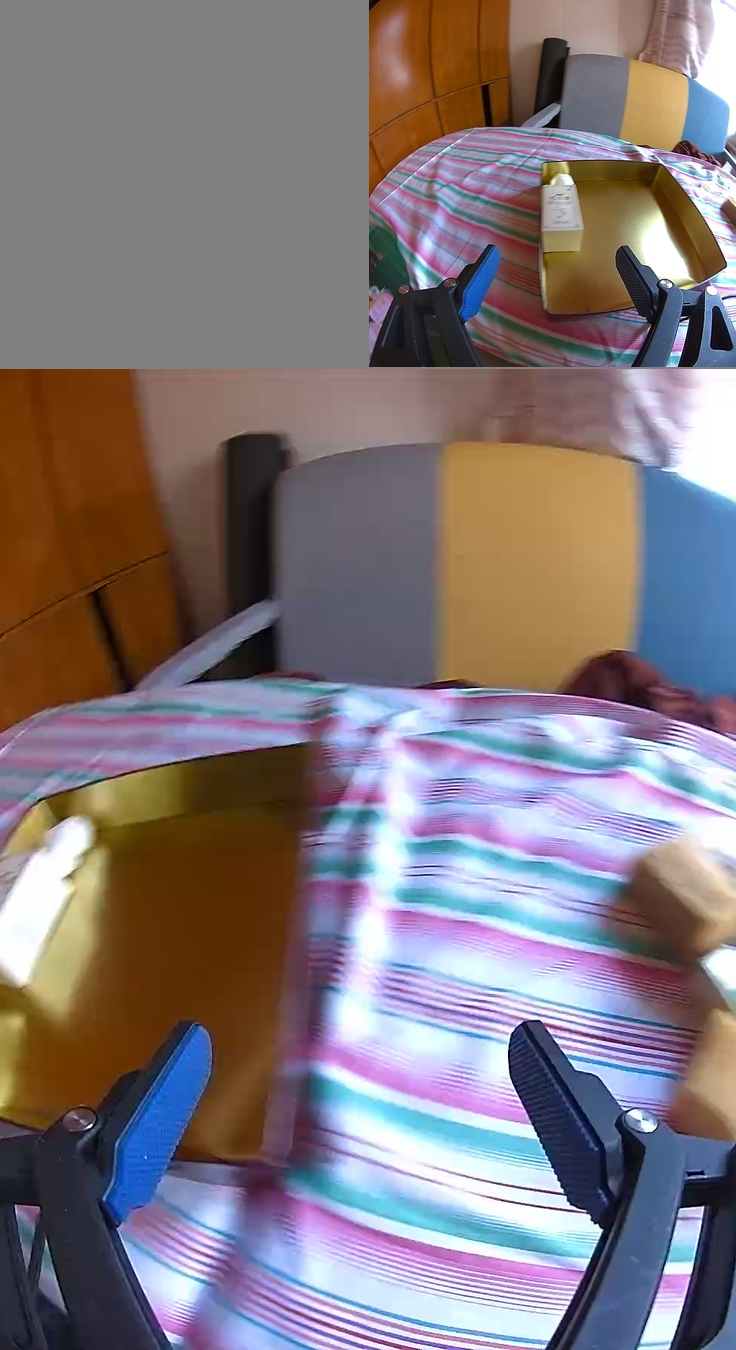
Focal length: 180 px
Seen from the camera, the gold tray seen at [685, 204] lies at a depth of 0.271 meters.
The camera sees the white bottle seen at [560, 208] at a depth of 0.243 meters.
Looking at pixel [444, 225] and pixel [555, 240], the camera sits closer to pixel [555, 240].
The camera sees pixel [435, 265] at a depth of 0.212 meters.
